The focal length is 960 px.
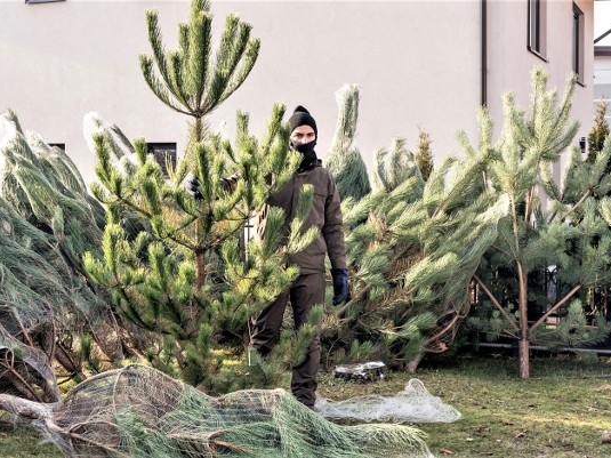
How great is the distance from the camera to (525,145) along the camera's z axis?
8.27m

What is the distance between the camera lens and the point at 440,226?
285 inches

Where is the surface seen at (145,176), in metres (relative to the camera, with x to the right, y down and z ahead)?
(-0.84, -0.28, 5.03)

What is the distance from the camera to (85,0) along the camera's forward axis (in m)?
15.9

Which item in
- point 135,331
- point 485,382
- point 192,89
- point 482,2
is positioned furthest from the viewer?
point 482,2

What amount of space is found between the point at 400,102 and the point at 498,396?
7.59 meters

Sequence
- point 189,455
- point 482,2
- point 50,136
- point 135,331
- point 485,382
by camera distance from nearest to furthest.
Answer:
point 189,455 → point 135,331 → point 485,382 → point 482,2 → point 50,136

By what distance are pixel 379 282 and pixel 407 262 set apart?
438 millimetres

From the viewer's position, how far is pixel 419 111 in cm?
1397

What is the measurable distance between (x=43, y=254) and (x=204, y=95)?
1.70m

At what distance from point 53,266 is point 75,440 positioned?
1.99 m

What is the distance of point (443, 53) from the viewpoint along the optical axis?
13.8 metres

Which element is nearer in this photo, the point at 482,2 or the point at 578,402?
the point at 578,402

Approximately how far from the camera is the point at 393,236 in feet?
23.3

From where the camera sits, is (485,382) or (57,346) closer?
(57,346)

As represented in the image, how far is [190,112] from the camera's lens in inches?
214

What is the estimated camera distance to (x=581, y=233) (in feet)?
26.4

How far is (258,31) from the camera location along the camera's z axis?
14.7 m

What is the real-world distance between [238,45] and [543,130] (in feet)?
12.3

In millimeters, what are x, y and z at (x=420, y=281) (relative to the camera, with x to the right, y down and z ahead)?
(836, 381, 6940)

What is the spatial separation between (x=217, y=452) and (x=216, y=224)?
149cm

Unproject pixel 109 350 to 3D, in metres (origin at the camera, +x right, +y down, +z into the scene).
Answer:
(-1.29, 0.80, 6.26)

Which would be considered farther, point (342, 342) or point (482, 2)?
point (482, 2)
